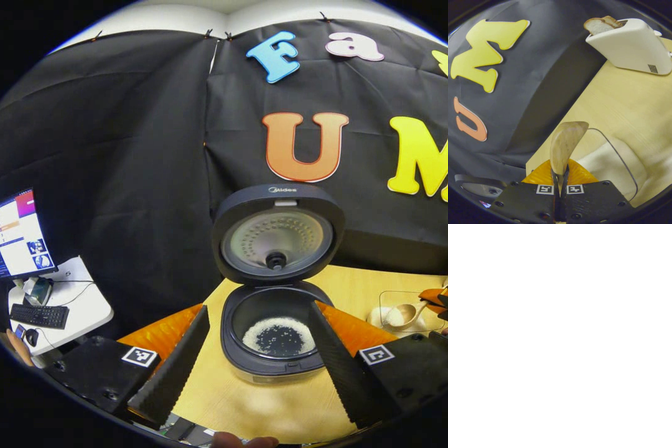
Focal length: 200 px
Of the rice cooker at (275,348) and point (172,193), the lower depth value goes to the rice cooker at (275,348).
The orange mat at (163,330) lies at roughly 10 centimeters from the camera.
Measured from the camera, point (112,179) is 68 centimeters away.
The depth of point (261,339) is 33 centimeters.
